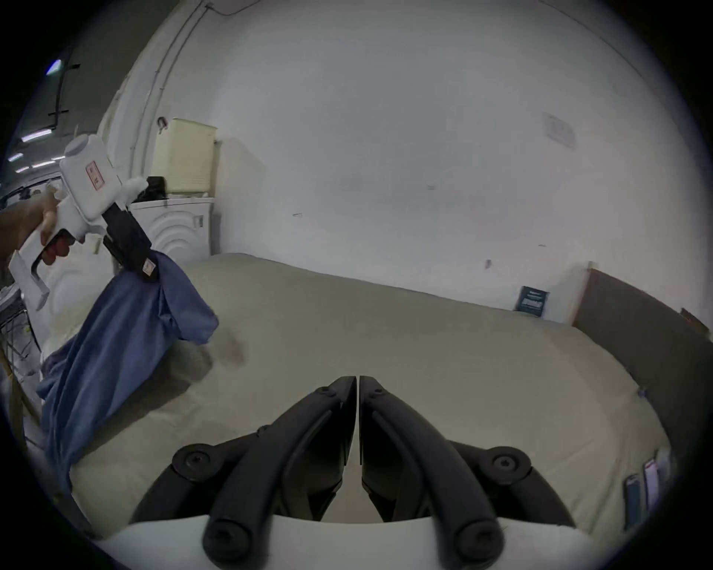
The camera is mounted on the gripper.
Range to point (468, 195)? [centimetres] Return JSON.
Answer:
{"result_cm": 78.7}
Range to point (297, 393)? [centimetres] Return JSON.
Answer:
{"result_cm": 31.8}
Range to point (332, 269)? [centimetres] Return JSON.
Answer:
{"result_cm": 105.6}
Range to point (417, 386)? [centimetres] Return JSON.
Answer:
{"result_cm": 36.5}
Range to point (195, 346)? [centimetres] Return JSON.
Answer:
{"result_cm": 35.6}
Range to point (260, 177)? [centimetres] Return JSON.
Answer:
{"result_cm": 102.2}
